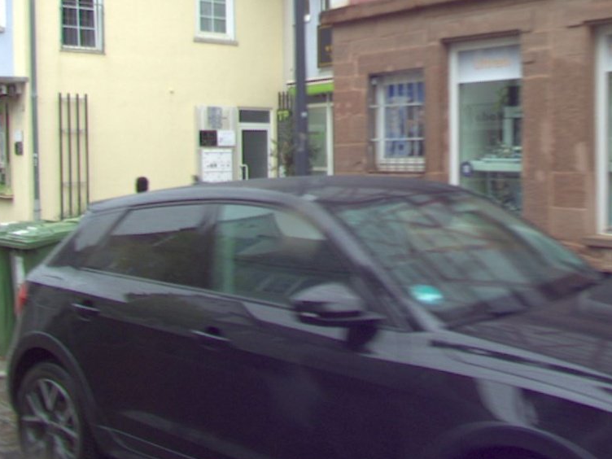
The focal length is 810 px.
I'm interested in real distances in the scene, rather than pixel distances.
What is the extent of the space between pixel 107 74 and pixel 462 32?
12140 millimetres

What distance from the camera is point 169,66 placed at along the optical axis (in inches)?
741

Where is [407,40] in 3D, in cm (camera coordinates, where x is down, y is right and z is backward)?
(-183, 102, -794)

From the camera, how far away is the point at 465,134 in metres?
7.90

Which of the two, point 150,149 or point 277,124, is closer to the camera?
point 150,149

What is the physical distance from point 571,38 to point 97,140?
13276 mm

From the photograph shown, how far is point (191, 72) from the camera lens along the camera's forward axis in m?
19.1

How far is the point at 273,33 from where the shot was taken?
20.3 meters

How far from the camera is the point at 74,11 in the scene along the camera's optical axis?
17714mm

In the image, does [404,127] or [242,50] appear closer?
[404,127]

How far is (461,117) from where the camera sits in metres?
7.76

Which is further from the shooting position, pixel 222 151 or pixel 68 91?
pixel 222 151

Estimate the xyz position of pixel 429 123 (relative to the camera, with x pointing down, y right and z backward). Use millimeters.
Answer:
(-1014, 1214, -7816)

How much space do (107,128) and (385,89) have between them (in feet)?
35.9

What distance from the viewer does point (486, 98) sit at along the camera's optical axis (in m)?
8.00

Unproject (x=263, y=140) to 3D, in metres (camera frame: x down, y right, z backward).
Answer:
(-2.22, -1.03, -20.62)

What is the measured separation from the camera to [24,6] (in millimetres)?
16918

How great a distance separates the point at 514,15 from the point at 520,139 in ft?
4.39

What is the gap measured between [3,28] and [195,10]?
4207 millimetres

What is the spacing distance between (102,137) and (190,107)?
2.25 meters

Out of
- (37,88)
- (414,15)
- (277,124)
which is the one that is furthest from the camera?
(277,124)

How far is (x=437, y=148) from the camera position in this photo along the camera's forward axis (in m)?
7.75

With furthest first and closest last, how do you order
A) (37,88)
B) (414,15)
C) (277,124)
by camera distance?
(277,124)
(37,88)
(414,15)
